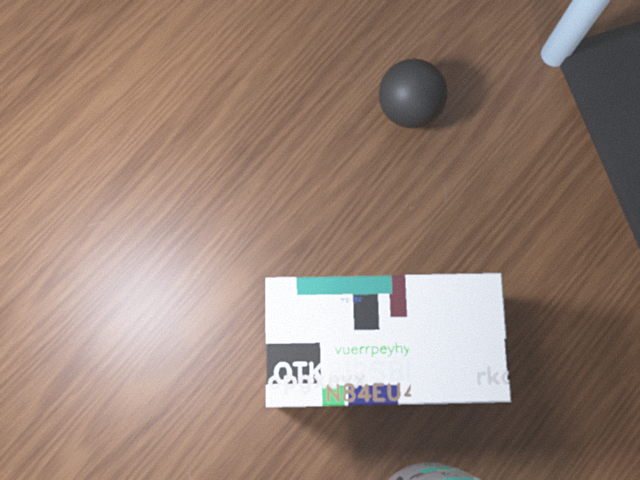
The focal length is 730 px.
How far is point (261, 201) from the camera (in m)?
0.464
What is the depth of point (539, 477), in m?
0.428
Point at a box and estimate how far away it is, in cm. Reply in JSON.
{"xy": [386, 340], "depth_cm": 37.3}
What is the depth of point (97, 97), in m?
0.479
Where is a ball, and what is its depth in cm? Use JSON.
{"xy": [413, 93], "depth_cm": 43.7}
